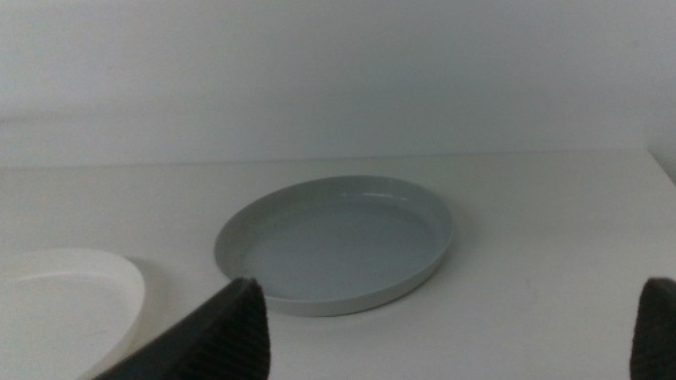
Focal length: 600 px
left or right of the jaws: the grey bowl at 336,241 left
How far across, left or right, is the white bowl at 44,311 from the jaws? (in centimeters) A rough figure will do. 27 centimeters to the left
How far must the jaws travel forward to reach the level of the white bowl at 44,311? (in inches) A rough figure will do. roughly 10 inches
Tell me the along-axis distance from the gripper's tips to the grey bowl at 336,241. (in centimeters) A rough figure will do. roughly 34 centimeters
